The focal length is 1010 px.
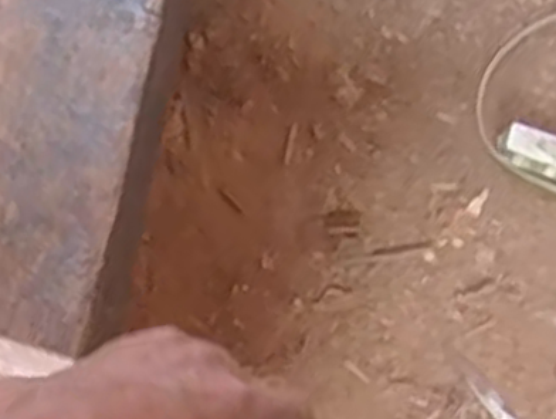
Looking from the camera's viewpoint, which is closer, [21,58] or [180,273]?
[21,58]

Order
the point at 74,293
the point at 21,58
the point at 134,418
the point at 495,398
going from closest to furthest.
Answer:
the point at 134,418 → the point at 74,293 → the point at 21,58 → the point at 495,398

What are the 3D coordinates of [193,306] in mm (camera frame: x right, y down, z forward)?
(-107, 122, 1273)

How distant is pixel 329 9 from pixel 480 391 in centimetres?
58.2

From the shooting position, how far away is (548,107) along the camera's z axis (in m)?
1.424

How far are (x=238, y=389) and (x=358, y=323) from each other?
84.9cm

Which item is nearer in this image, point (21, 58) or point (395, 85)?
point (21, 58)

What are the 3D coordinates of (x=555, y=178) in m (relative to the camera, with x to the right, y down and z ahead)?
(0.360, -0.041, 1.336)

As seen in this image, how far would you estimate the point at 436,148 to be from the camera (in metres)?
1.394

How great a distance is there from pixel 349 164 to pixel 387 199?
0.072 meters

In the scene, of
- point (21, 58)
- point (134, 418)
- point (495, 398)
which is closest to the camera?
point (134, 418)

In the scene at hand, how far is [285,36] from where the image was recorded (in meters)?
1.448

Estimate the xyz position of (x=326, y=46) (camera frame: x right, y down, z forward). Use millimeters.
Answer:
(70, -234, 1448)

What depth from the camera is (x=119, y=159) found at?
688 millimetres

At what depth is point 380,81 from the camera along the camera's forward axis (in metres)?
1.433

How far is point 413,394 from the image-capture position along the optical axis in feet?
4.129

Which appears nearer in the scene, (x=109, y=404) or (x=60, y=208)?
(x=109, y=404)

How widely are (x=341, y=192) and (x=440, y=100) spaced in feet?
0.655

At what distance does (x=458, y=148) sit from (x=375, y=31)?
8.50 inches

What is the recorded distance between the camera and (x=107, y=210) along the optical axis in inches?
26.54

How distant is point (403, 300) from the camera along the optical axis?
51.48 inches

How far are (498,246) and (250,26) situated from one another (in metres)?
0.464

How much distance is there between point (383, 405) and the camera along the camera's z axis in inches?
49.45
